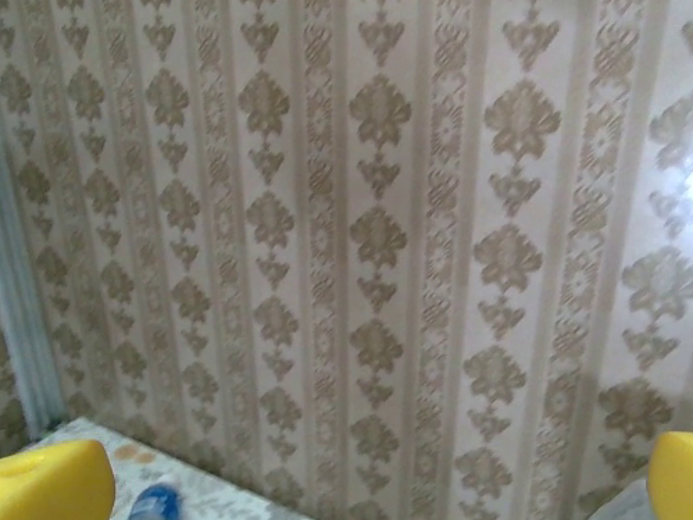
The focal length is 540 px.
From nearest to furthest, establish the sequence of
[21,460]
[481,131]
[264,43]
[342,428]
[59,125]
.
[21,460] < [481,131] < [264,43] < [342,428] < [59,125]

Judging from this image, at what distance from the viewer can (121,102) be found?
70.3cm

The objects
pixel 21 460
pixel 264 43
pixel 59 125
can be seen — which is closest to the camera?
pixel 21 460

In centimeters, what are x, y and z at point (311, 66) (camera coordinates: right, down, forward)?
(-3.6, -20.2, 56.5)

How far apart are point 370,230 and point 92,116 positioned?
42.0 centimetres

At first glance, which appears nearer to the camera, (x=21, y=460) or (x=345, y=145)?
(x=21, y=460)

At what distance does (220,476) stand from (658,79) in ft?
2.612

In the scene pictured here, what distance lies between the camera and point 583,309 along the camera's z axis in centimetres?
51.4

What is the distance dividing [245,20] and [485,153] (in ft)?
0.969

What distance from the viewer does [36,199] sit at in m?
0.846

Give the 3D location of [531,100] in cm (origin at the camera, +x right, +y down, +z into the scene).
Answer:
(16.6, -14.2, 47.5)

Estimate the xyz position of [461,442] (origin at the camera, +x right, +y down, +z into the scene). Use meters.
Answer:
(0.136, 0.215, 0.631)

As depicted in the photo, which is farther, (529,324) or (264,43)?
(264,43)

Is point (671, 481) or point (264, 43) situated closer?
point (671, 481)

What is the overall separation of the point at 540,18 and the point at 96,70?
548 mm

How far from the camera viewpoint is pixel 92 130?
2.437 feet

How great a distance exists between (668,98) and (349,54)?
0.294 meters

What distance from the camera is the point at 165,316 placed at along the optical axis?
79.9cm

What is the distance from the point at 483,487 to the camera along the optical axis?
0.637m

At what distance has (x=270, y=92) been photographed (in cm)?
59.7

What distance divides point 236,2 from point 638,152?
43.0 cm

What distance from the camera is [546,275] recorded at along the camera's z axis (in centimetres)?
52.1

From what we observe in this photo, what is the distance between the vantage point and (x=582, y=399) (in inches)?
21.46
